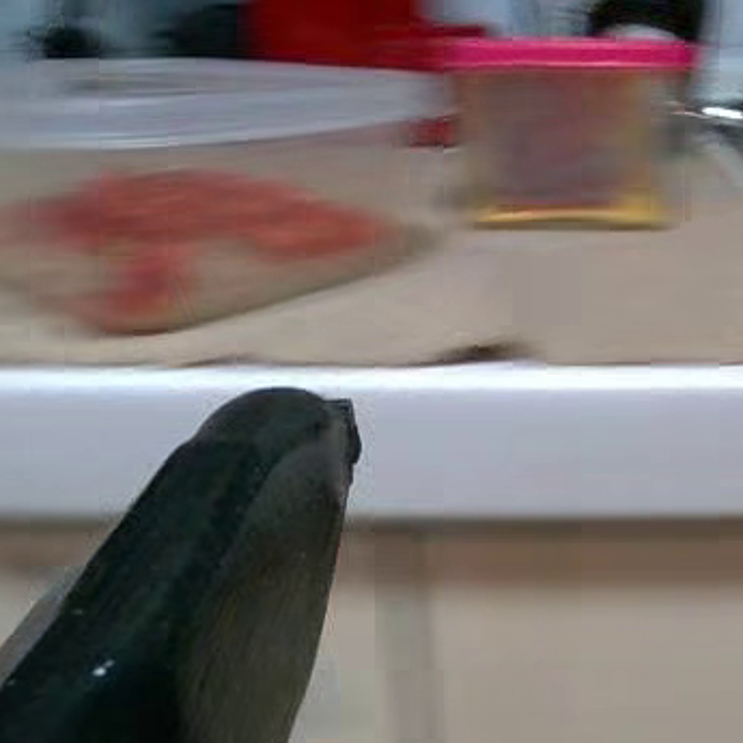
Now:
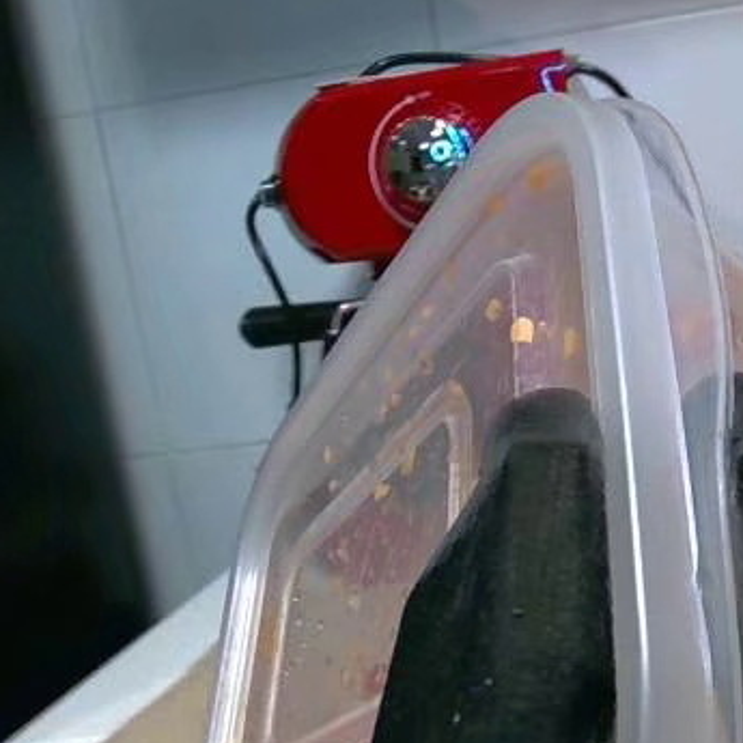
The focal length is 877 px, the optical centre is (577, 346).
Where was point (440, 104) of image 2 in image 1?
out of view
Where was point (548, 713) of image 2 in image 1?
on the gripper
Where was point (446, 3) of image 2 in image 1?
out of view
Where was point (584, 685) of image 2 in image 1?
on the gripper
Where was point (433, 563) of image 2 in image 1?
on the gripper
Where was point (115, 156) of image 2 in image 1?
out of view
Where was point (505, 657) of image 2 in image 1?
on the gripper
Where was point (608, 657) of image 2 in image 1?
on the gripper
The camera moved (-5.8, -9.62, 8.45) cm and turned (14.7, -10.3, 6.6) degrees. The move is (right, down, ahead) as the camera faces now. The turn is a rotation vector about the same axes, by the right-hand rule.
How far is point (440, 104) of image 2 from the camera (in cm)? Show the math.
Same point in image 1: out of view, so can't triangulate
Depth by eye ≈ 46.7 cm
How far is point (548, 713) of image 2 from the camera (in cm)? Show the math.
Same point in image 1: it moves with the camera, so can't triangulate
Depth by eye ≈ 5.7 cm
